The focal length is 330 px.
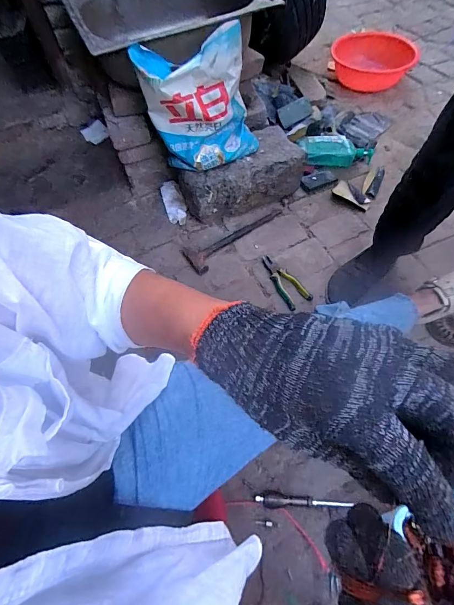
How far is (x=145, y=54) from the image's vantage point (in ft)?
2.528

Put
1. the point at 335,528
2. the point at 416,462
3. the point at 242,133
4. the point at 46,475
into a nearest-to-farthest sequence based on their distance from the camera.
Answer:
the point at 416,462
the point at 335,528
the point at 46,475
the point at 242,133

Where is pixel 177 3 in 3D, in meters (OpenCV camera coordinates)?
(-0.161, -0.972, 1.013)

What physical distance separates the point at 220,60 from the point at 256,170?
0.307 metres

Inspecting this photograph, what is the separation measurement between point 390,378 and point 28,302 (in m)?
0.246

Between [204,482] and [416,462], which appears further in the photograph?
[204,482]

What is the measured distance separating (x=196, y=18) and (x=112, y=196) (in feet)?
2.088

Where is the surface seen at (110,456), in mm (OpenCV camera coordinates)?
(-137, 179, 400)

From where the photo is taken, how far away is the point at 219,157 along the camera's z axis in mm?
952

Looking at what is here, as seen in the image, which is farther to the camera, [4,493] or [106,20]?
[106,20]

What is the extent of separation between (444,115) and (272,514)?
87.2cm

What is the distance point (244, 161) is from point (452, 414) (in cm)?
96.7

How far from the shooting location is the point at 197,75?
2.679ft

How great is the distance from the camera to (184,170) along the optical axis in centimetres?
100.4

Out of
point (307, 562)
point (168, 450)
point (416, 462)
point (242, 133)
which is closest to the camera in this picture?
point (416, 462)

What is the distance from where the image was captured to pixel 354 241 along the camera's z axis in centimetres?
109.3

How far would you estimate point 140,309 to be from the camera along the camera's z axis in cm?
29.2

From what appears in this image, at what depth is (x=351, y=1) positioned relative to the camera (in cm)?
194.3

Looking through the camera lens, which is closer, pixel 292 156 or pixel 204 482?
pixel 204 482

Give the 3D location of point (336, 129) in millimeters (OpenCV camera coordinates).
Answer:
(439, -698, 1314)

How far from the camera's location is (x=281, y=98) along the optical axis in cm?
131.3

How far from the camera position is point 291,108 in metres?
1.323

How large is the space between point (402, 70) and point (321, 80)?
330 mm
